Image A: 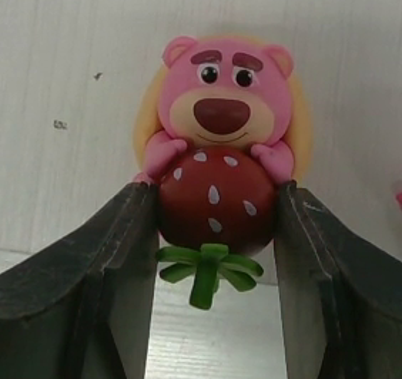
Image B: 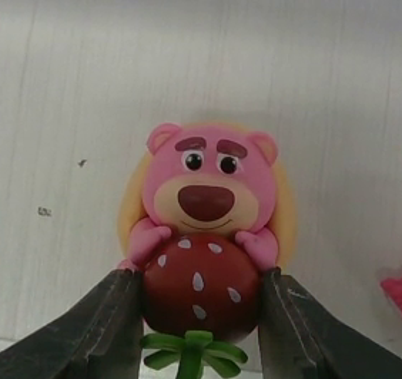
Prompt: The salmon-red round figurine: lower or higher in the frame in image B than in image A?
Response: lower

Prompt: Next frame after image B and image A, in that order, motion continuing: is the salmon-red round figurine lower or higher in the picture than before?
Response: higher

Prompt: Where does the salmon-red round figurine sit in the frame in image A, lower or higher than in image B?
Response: higher

